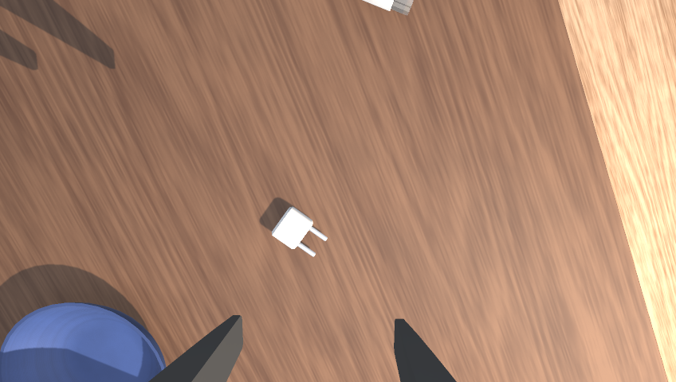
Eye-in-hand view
Q: Horizontal alignment with the surface at (182, 225) requires moving which way, left or right? Reply in plain English.
A: Left, no doubt.
Q: From the wrist camera view, is the bowl located at (79, 347) on the gripper's left side? Yes or no?
A: Yes
Q: What forward advance puts the fingertips level with the charger located at (295, 230), in cm? Reply in plain English.
A: 15.8 centimeters more.
Q: Give the straight-line distance between the surface at (158, 332) and the tool tip. (in cm) Reply in plain English.
A: About 27.5 centimeters straight-line.
